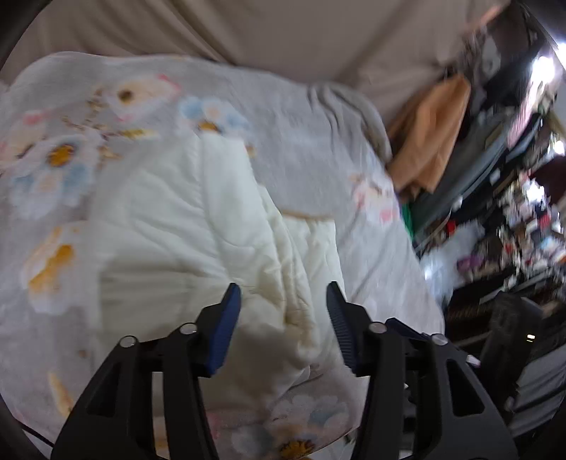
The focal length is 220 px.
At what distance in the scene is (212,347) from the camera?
0.216ft

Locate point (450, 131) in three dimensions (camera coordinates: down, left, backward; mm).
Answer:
(-344, -586, -525)

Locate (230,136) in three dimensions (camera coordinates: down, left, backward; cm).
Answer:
(-19.6, 10.7, -41.4)

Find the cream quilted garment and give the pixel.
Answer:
(184, 226)

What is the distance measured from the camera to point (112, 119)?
0.291 meters

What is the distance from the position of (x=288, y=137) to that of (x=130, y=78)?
0.427 m

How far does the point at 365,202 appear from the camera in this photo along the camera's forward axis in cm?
53.2

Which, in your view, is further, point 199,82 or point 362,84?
point 362,84

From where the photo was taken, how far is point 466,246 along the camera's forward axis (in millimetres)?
2842

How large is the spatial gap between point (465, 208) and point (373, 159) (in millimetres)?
2425

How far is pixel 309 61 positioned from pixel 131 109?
0.517 metres

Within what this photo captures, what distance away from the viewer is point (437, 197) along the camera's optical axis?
72.0 cm

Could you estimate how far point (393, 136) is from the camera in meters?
0.680

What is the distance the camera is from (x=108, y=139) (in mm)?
279

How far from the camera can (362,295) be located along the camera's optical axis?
1.267 ft

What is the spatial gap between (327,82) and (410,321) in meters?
0.713

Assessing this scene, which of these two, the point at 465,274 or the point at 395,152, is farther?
the point at 465,274

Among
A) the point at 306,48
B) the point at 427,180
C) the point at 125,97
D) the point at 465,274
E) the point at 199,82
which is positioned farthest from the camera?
the point at 465,274

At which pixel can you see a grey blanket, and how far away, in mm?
(311, 149), 520 mm

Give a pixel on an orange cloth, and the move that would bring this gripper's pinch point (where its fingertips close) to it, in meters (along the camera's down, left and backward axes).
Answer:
(428,134), offset (-0.363, -0.501, -0.433)
